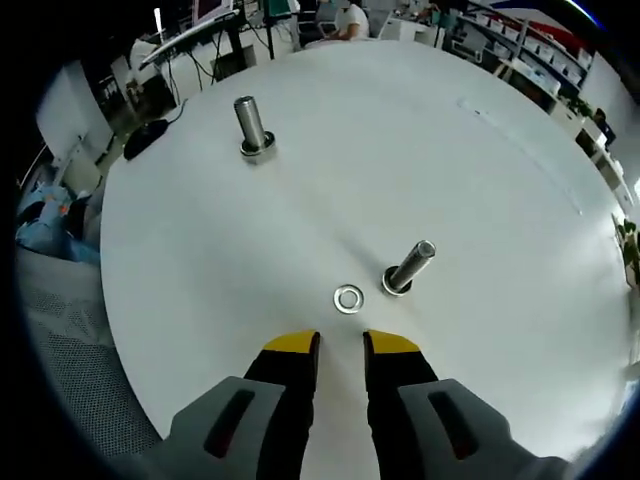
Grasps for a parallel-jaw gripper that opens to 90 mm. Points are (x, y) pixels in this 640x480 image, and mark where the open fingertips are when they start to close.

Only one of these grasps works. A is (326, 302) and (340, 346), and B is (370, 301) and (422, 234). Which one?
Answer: B

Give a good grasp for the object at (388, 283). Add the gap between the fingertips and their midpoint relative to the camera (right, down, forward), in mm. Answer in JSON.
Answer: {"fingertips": [[399, 252], [413, 292]], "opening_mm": 23, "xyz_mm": [39, 18, 108]}

